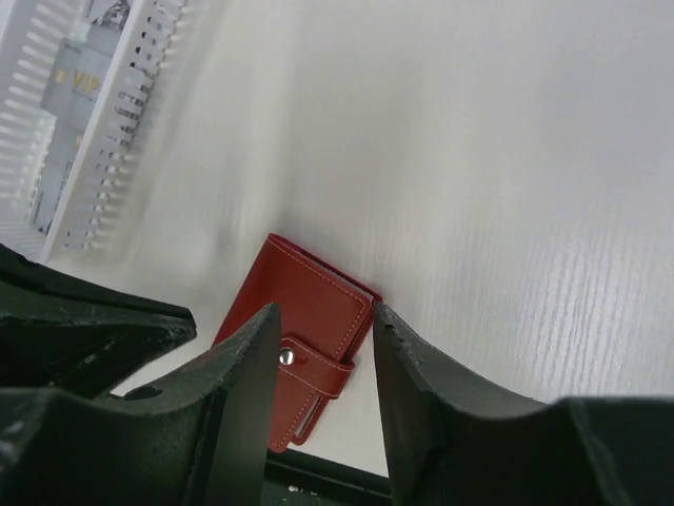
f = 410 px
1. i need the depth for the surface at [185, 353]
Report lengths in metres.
0.271 metres
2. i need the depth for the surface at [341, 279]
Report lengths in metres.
0.224 metres
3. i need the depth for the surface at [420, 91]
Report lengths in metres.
0.226 metres
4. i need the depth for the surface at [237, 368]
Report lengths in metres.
0.086 metres
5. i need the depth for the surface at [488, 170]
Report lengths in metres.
0.215 metres
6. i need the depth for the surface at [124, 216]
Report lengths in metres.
0.286 metres
